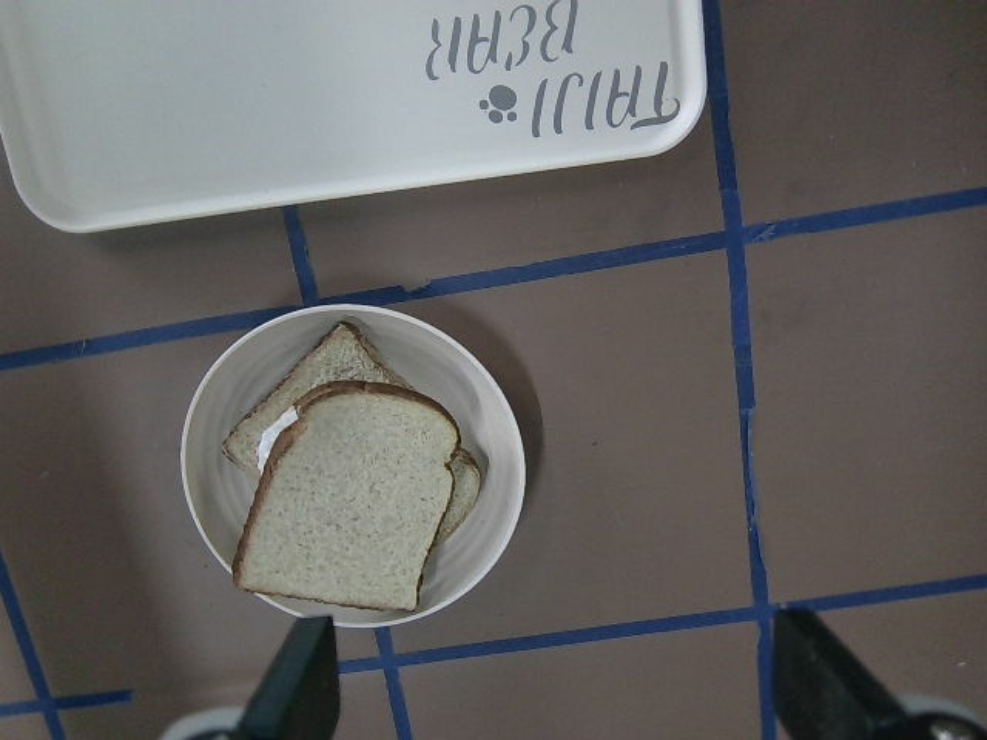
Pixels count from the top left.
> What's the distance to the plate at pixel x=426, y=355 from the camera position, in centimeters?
41.4 cm
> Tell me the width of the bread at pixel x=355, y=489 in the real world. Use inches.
4.1 in
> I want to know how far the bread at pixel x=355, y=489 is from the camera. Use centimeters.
39.9 cm
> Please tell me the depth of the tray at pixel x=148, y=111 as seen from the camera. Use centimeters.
39.2 cm
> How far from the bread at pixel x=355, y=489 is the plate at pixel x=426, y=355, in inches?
3.4 in
